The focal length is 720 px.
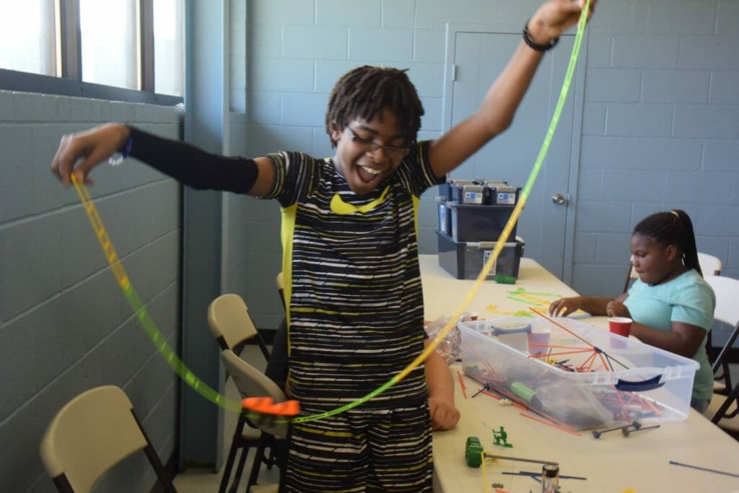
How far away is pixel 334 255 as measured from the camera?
1.40m

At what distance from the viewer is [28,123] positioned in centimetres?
154

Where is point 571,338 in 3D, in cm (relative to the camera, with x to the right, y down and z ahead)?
(58, 27, 208)

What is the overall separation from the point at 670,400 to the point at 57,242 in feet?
4.88

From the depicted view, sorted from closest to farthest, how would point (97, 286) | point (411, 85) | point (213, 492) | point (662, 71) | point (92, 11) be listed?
point (411, 85) < point (97, 286) < point (92, 11) < point (213, 492) < point (662, 71)

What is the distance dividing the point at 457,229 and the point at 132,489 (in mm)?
1748

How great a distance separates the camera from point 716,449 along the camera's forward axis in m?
1.51

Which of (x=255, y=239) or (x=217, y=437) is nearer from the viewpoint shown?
(x=217, y=437)

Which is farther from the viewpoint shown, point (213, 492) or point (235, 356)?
point (213, 492)

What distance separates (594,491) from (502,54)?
12.5 ft

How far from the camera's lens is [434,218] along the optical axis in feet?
16.0

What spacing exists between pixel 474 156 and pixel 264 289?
5.48 ft

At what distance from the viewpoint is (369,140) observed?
137cm

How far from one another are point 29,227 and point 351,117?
75 centimetres

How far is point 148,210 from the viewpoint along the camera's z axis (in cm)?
251

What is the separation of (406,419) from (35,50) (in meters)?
1.45

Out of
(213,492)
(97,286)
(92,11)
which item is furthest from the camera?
(213,492)

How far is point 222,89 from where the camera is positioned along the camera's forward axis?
289cm

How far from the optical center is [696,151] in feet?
15.6

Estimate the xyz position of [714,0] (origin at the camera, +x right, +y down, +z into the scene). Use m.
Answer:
(2.21, -1.57, 4.62)

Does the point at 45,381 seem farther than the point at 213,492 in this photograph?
No

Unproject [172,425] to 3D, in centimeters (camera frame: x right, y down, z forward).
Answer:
(-81, 74, 298)

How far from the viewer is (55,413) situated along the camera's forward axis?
1718 mm
